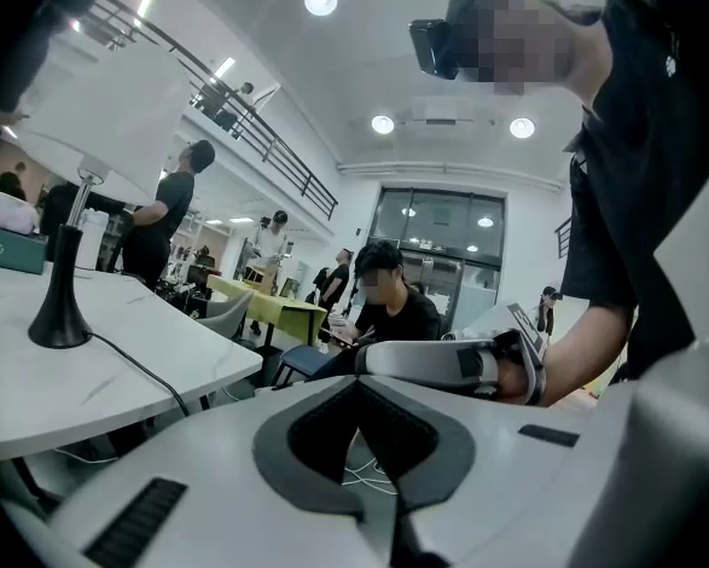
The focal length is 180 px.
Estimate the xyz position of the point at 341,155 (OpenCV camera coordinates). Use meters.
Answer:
(-0.398, -3.820, 4.814)

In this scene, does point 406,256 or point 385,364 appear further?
point 406,256

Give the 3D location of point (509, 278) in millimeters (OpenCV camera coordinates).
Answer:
(3403, -140, 3336)

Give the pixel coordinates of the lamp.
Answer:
(59,319)

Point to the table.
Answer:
(151, 322)

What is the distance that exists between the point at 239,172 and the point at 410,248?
3987 mm

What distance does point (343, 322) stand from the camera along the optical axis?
389.3 centimetres

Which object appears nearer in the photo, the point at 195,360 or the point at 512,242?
the point at 195,360

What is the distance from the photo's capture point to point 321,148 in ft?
14.018

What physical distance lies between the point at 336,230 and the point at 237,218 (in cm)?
287.3

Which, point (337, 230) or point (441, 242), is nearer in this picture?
point (441, 242)

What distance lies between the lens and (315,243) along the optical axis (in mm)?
5359

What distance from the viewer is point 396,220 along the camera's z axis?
4.821m

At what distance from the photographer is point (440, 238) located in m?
4.302

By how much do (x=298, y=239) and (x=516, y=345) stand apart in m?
6.016

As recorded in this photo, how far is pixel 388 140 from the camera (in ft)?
13.746

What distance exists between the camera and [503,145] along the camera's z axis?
3006mm

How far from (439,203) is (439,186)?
462 millimetres

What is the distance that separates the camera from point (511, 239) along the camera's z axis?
11.194 ft
